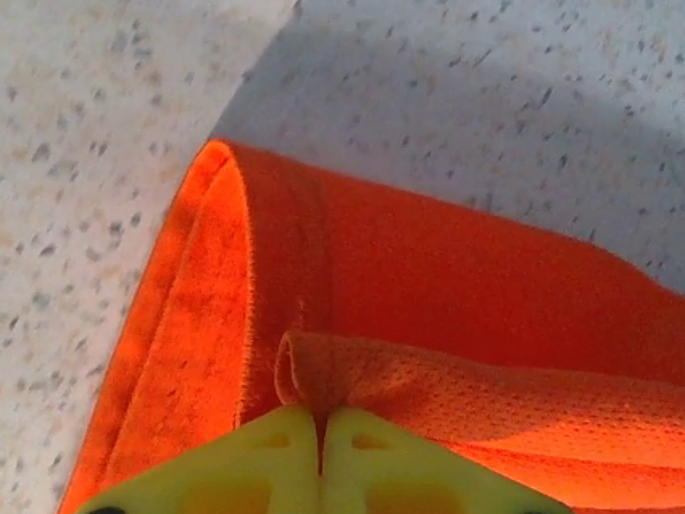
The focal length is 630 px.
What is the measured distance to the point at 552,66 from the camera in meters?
0.178

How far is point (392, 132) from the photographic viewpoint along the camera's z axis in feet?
0.527

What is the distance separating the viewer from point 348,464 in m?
0.074

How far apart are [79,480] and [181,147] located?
7.8 cm

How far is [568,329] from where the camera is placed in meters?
0.152

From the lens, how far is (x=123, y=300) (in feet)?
0.456

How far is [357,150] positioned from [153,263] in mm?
57

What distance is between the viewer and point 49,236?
5.15 inches

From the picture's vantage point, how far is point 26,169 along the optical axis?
12.7cm

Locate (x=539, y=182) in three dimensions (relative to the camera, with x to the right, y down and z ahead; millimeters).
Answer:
(56, -21, 182)

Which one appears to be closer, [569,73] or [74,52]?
[74,52]

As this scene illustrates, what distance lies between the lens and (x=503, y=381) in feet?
0.345

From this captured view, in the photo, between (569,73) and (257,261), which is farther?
(569,73)

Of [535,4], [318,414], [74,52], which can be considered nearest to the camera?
[318,414]

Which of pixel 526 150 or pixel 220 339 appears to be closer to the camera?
pixel 220 339

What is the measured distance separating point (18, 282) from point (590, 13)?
169 mm

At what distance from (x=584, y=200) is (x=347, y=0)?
0.093 m

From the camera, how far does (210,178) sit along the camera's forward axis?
136mm

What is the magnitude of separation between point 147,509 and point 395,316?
0.069 metres

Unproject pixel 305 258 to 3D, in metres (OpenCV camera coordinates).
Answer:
(-0.007, 0.000, 0.115)

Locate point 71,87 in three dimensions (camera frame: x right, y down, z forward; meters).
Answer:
(-0.058, -0.036, 0.128)

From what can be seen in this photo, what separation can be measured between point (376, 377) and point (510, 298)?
0.208ft

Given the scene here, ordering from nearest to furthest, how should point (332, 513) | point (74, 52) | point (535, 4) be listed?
point (332, 513)
point (74, 52)
point (535, 4)
